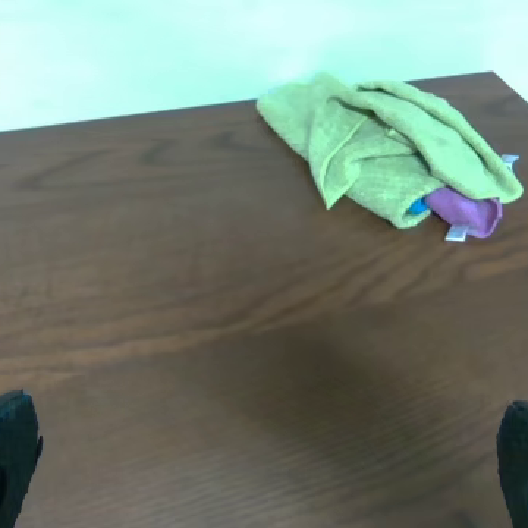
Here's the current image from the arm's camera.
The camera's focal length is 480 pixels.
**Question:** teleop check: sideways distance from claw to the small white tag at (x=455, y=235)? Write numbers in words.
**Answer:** One hundred ninety-four millimetres right

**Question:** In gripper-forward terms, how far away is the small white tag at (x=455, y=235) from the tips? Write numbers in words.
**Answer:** Three hundred eighty-five millimetres

